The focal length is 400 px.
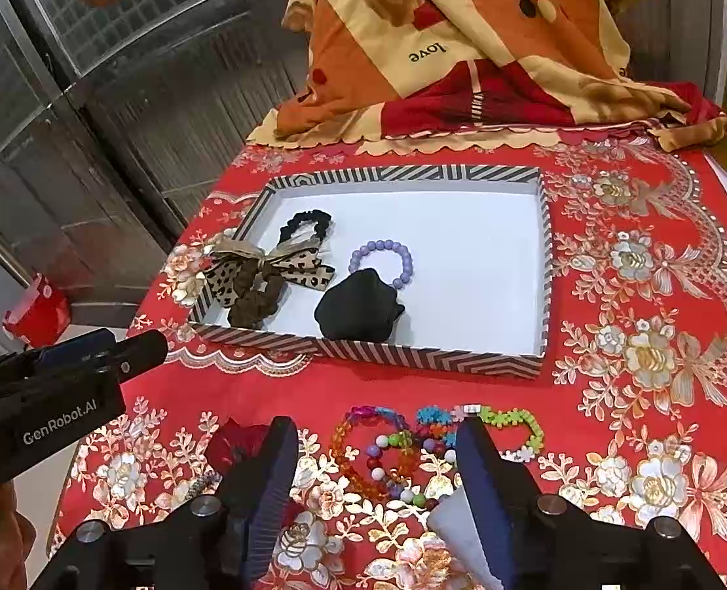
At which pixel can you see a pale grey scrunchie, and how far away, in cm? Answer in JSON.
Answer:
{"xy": [462, 537], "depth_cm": 20.0}

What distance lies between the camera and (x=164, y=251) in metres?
1.362

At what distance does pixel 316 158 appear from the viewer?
0.580m

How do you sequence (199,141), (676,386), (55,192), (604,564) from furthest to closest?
(55,192)
(199,141)
(676,386)
(604,564)

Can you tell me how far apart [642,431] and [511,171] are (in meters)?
0.287

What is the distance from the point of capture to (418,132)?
537mm

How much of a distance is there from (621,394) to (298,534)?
0.877 feet

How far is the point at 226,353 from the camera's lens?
0.389 metres

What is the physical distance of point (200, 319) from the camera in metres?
0.394

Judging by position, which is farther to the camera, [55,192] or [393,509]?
[55,192]

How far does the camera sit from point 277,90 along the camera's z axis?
854 mm

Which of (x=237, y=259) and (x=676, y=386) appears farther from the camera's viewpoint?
(x=237, y=259)

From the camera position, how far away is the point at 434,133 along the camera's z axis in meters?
0.532

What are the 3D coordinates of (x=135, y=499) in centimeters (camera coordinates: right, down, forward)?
(-22.2, 19.3, 30.8)

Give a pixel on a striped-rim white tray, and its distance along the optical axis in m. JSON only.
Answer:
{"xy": [545, 253], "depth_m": 0.331}

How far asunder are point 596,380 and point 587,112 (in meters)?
0.393

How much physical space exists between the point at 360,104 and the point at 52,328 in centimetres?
238.8

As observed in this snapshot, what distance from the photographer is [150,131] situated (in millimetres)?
1006

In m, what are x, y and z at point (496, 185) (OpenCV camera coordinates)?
(0.145, -0.122, 0.417)
